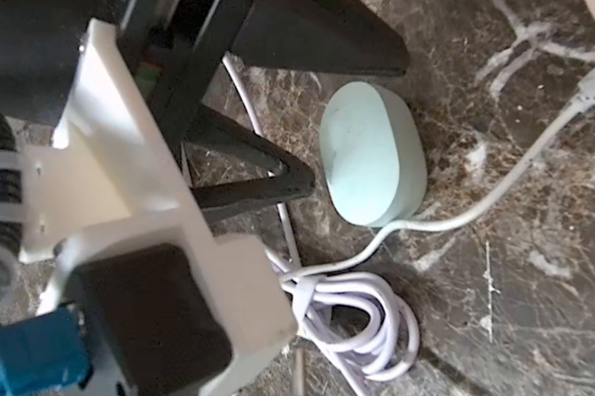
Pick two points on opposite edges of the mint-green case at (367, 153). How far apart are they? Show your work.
Physical size: about 4.4 cm
Opposite edges: (322, 166), (420, 140)
Size in the image = sqrt((420 - 322)^2 + (166 - 140)^2) = 101 px
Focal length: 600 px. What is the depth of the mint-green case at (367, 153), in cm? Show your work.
Depth = focal length * physical size / size in the image = 600 * 4.4 / 101 = 26.1 cm
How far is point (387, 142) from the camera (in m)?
0.239
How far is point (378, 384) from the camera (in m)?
0.261
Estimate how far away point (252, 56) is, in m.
0.170
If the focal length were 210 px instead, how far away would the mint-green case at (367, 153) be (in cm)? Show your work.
Depth = focal length * physical size / size in the image = 210 * 4.4 / 101 = 9.1 cm
